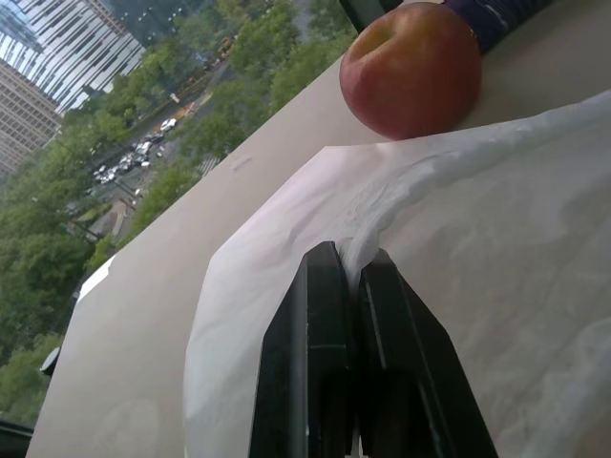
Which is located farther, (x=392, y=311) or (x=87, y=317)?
(x=87, y=317)

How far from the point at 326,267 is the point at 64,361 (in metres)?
0.428

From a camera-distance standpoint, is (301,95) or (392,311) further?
(301,95)

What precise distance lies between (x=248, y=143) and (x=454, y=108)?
0.870ft

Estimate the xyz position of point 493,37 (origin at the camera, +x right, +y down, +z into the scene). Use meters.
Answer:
(0.134, -0.135, 0.263)

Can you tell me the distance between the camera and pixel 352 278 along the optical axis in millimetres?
75

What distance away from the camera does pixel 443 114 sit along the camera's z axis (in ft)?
0.775

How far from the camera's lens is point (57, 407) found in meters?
0.337

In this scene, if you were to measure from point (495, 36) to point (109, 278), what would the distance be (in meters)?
0.472

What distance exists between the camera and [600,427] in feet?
0.331

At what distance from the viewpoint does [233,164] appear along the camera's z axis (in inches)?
17.20

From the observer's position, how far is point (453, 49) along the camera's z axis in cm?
21.3

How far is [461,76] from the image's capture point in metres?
0.224

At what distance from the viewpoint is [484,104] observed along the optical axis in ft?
0.775

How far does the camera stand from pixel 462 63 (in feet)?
0.718

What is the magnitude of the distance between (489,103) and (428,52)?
0.055 m

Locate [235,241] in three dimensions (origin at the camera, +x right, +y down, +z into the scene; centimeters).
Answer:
(-4.9, 1.0, 26.8)

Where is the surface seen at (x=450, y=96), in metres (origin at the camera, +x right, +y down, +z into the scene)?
(0.090, -0.081, 0.231)
